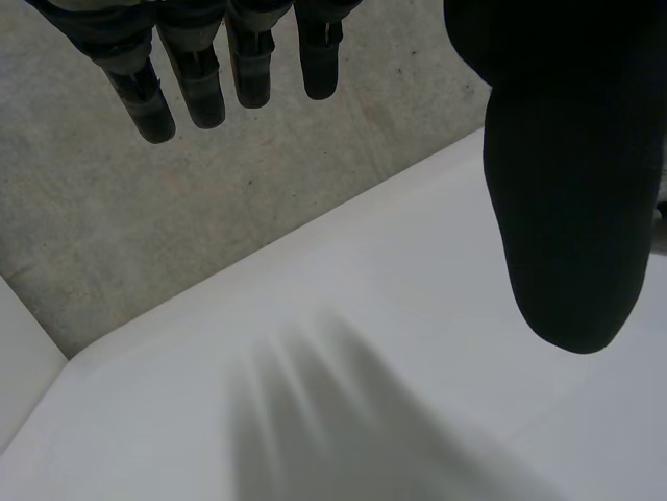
Give me the range from the camera to the point at (207, 225). Use centimeters. No need to be exact.
=> Around 63cm.
depth of the point at (170, 297)
Use centimeters. No need to be exact.
=> Around 63cm.
What distance is the point at (84, 267) from the camera at in centimeters? No need to be exact.
=> Around 59cm.
How far is the point at (127, 272) from me, looking through this camera in centimeters? No need to be exact.
=> Around 61cm.
At what distance from the camera does the point at (402, 101) appear in centimeters? No need to be exact.
=> Around 69cm.
Please tell me the depth of the point at (219, 159) as seen from the camera. Use centimeters. No need to be exact.
=> Around 62cm.
